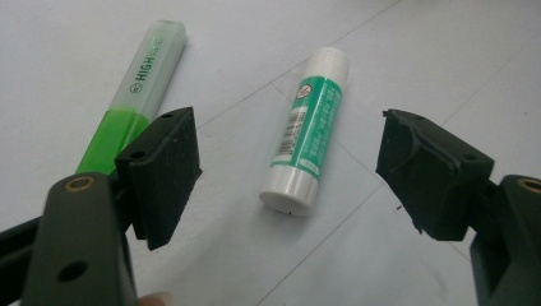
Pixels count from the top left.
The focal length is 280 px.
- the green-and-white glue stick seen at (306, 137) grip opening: 2.3 centimeters
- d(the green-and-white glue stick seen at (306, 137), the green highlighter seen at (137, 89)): 10.1 centimeters
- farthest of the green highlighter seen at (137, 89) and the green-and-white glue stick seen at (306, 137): the green highlighter
